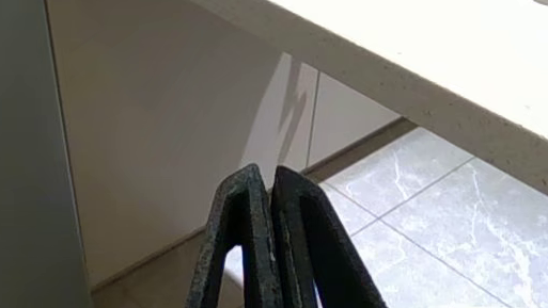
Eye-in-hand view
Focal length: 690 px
What depth does the camera see the spot at pixel <184, 155> at in centimeters? Leave out the unit. 130.5
What depth does the camera see the spot at pixel <354, 22> at in centimeters? Leave out the unit. 58.6
What depth does the camera see the spot at pixel <387, 156> at in centimeters? Leave out the unit. 183.9
What depth does the camera see the spot at pixel <10, 146> at in centimeters? Leave out the unit. 90.3
What depth does the camera see the spot at pixel <11, 188> at in centimeters? Leave out the unit. 93.6
What depth does the camera see the spot at pixel <435, 36> at in centimeters? Leave out the unit. 57.8
From this vantage point, how far off is the spot at pixel <170, 294> in centimeters? Leave out the unit. 141.5
